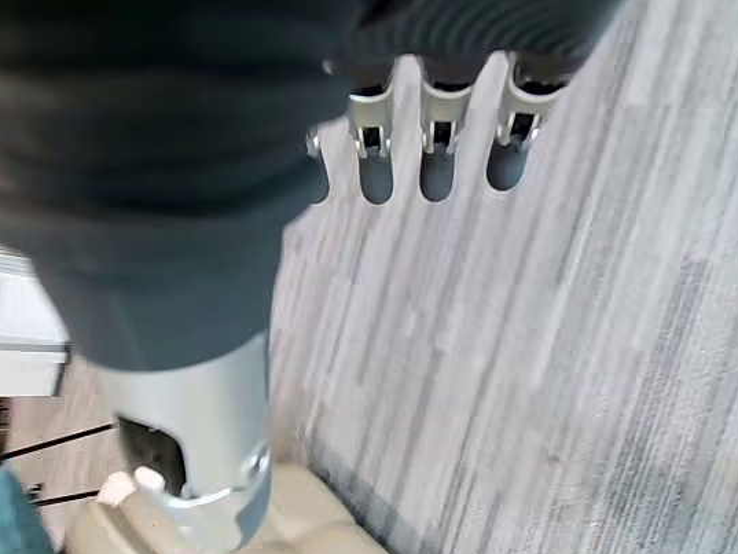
Give me the depth of pixel (551, 88). Reply in plain English.
Answer: Approximately 13.4 cm.
What depth does the camera see pixel (117, 476) at? Reply in plain English.
Answer: The depth is 76.2 cm.
Please tell me the depth of pixel (48, 70) as seen from the camera. Reply in plain English.
Answer: 4.1 cm, roughly.
Estimate depth: pixel (149, 418). Reply in plain English.
Answer: Approximately 5.9 cm.
Is pixel (462, 47) set back farther from the camera than pixel (654, 51)? Write 1 for yes and 0 for no.
Answer: 0
If I drew a straight line from pixel (462, 47) to pixel (48, 70), how long would it be? Reply in plain English.
Answer: About 5.9 cm apart.
